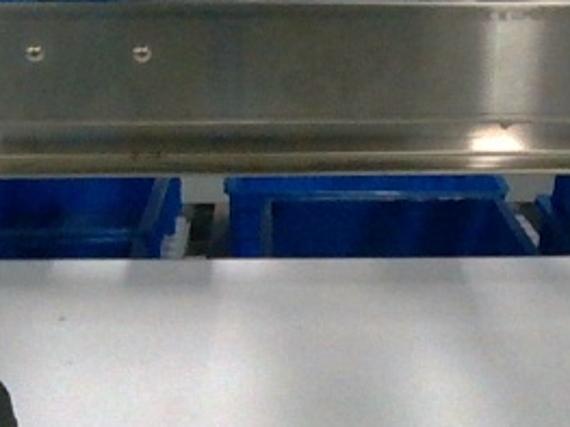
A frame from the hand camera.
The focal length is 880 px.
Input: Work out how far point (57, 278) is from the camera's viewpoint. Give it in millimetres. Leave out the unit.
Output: 564
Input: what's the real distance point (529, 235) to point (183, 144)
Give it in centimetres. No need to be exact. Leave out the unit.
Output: 81
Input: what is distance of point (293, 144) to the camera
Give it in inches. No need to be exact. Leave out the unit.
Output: 20
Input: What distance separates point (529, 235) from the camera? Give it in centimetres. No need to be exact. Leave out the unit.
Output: 120
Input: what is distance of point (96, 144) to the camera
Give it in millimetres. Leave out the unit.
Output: 500
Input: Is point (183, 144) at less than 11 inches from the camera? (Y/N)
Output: N
